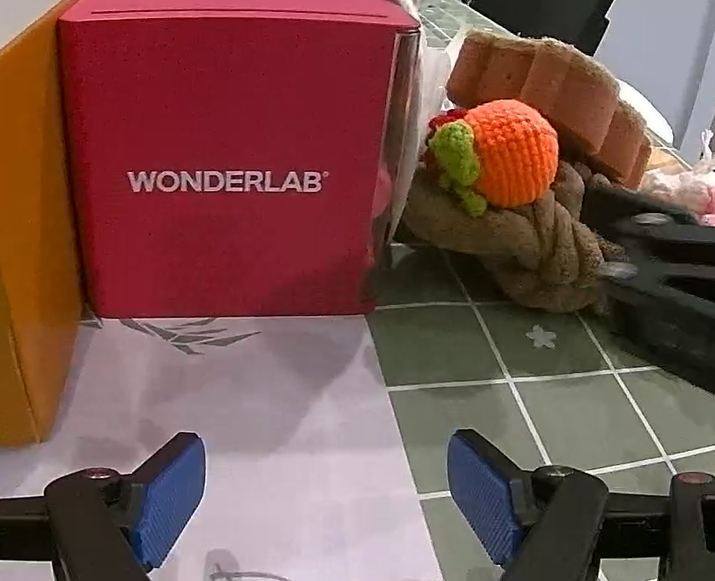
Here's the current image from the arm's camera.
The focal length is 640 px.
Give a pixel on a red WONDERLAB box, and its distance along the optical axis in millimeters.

<230, 158>, 206 millimeters

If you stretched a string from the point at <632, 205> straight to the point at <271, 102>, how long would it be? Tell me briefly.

The distance is about 115 millimeters.

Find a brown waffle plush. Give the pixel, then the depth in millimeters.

<562, 99>, 237 millimeters

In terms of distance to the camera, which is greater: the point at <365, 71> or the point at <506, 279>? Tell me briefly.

The point at <506, 279>, I'd say.

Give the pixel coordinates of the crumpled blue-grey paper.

I don't see a crumpled blue-grey paper.

